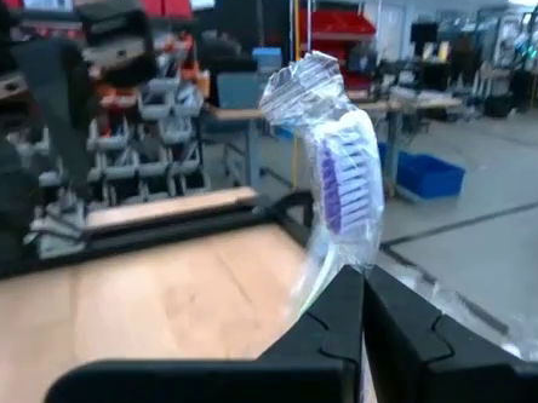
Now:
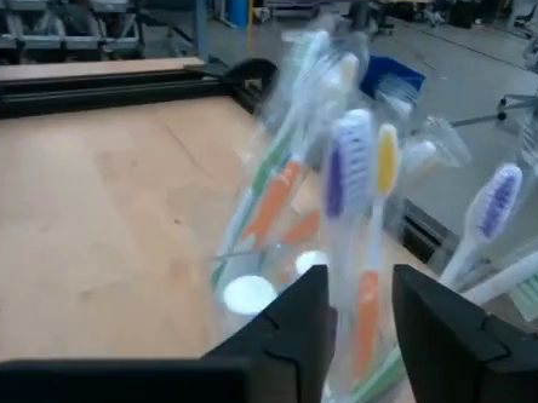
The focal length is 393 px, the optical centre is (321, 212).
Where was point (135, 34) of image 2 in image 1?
[196, 157]
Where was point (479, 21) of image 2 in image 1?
[514, 110]
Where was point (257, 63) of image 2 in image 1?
[298, 195]
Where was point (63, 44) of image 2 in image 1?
[137, 172]
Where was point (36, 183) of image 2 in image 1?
[112, 321]
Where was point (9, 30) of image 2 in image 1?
[95, 165]
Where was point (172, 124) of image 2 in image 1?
[225, 255]
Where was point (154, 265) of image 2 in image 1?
hidden
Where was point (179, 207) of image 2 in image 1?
[230, 339]
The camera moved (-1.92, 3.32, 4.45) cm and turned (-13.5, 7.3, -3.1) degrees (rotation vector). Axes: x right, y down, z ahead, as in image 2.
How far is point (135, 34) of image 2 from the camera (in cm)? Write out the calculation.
In image 1: (196, 157)
Lens distortion: small
Corrected for the turn = (196, 157) rotated by (13.5, -7.3, 3.1) degrees = (133, 42)
Parallax in y = 42 − 34 = 8 px, too small to triangulate
Depth ≈ 190.1 cm
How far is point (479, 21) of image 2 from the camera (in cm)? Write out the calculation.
In image 1: (514, 110)
Lens distortion: small
Corrected for the turn = (514, 110) rotated by (13.5, -7.3, 3.1) degrees = (477, 22)
Parallax in x = 477 − 479 = -2 px, too small to triangulate
Depth ≈ 528.9 cm
